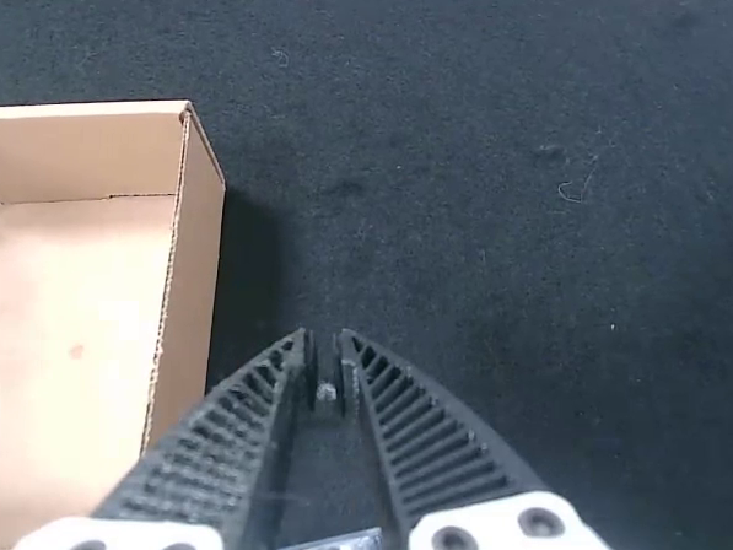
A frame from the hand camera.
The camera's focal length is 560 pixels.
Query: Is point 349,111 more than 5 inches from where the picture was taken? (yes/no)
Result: Yes
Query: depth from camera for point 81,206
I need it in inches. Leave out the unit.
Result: 9.6
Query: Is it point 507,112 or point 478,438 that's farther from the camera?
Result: point 507,112
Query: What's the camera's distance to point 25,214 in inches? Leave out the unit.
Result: 9.6
